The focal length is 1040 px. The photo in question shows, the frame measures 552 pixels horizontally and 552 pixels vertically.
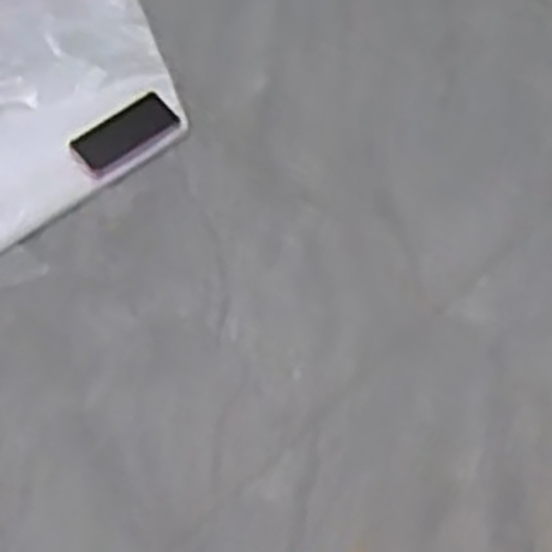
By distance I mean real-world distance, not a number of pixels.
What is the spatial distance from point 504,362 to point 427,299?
12.9 centimetres

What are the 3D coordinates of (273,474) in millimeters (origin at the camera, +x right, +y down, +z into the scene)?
(-4, 254, 1327)

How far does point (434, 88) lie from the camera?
1.558 m

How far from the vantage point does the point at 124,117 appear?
4.914 ft

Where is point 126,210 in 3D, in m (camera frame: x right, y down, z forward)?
(-0.211, -0.092, 1.457)

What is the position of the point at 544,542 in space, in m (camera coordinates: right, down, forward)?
(0.332, 0.332, 1.312)

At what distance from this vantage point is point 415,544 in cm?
128.8

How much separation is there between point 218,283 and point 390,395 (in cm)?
27.3

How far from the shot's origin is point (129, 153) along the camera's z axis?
4.873 ft

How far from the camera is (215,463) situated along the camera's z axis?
1.318 metres

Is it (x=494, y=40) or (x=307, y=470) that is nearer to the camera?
(x=307, y=470)

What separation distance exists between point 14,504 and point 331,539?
40.1 cm

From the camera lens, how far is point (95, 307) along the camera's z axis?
1.401 metres

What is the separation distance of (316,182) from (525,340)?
1.171ft

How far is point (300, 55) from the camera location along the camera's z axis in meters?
1.582

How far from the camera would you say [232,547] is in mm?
1277

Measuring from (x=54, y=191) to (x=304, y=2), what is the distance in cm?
48.8

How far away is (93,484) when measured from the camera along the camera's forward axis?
4.231 ft

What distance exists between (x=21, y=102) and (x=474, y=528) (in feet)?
2.782
